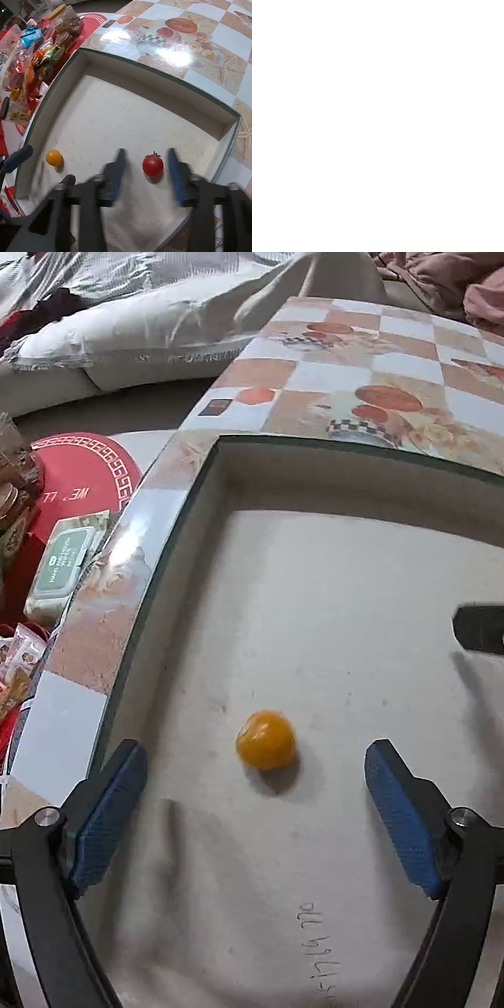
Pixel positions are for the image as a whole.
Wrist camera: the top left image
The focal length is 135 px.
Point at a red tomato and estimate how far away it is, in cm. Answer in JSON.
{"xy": [153, 165], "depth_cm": 11.4}
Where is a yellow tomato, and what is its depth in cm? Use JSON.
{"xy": [53, 157], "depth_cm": 12.9}
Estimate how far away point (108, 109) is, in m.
0.15
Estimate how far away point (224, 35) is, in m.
0.15
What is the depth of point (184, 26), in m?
0.17
